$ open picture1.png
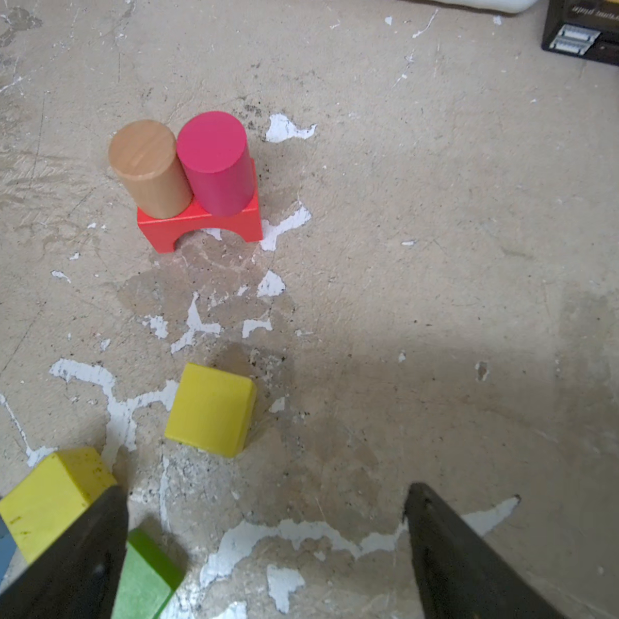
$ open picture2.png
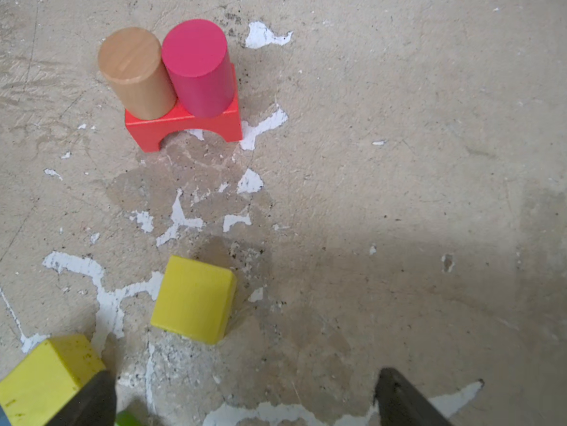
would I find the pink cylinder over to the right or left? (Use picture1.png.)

Left

